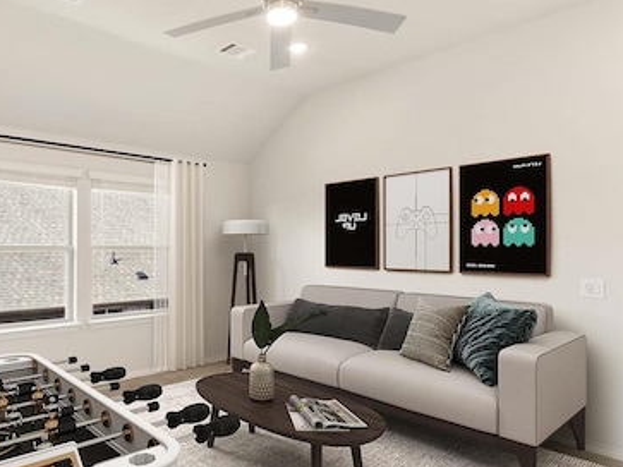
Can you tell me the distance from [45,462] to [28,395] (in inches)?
37.4

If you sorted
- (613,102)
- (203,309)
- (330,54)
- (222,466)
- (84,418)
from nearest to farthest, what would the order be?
1. (84,418)
2. (222,466)
3. (613,102)
4. (330,54)
5. (203,309)

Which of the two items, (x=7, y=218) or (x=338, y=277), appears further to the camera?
(x=338, y=277)

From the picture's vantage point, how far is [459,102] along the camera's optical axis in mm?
3884

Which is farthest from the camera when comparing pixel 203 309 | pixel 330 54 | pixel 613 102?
pixel 203 309

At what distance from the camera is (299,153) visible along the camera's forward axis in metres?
4.96

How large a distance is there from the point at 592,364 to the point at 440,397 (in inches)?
42.1

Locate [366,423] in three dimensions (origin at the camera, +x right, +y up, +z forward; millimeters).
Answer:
(255, -960, 2474)

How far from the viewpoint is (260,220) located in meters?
5.22

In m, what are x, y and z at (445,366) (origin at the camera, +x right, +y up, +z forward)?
(0.78, -0.81, 3.08)

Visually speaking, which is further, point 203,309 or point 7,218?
point 203,309

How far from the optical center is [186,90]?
162 inches

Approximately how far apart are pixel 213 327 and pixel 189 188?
1.54 m

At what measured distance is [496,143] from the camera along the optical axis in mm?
3710

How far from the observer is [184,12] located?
3.01 meters

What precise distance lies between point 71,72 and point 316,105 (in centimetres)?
234

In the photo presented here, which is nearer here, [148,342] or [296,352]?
[296,352]

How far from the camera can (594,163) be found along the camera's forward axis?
10.9ft

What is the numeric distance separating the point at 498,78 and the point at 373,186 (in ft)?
4.03

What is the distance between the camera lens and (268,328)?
2.66 meters

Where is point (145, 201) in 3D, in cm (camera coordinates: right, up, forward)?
(-167, 32, 453)

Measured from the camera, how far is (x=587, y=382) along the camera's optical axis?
10.7ft

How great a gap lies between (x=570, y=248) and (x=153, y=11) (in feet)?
10.1
